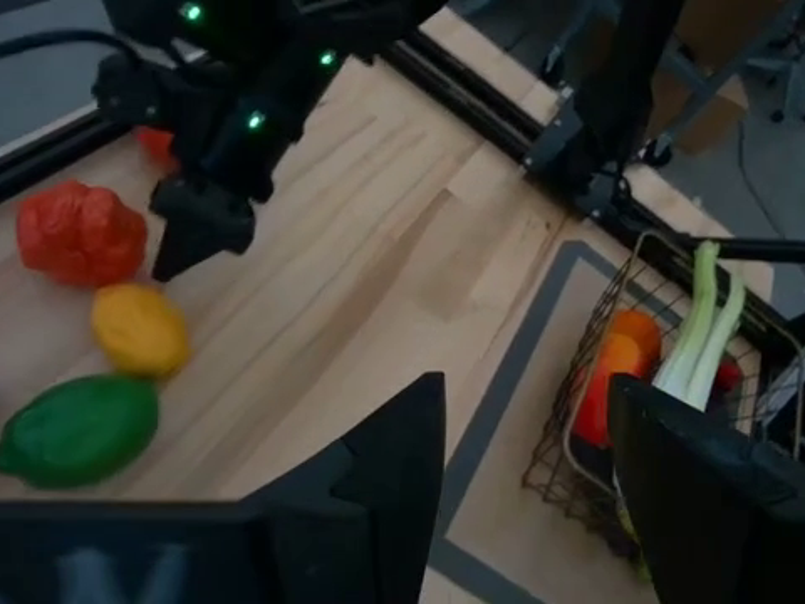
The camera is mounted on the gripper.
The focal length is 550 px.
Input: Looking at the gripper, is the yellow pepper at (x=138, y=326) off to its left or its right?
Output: Left.
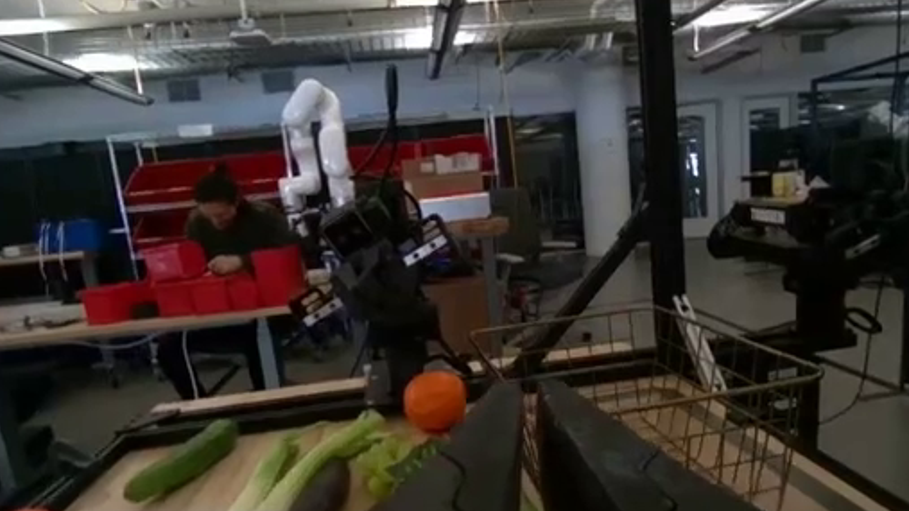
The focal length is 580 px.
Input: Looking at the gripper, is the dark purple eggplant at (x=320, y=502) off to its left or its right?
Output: Left.
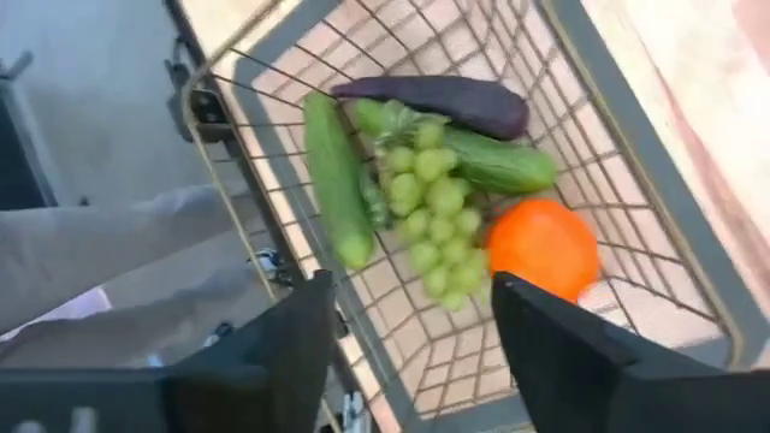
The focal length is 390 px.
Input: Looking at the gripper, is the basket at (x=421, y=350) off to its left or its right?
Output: Right.
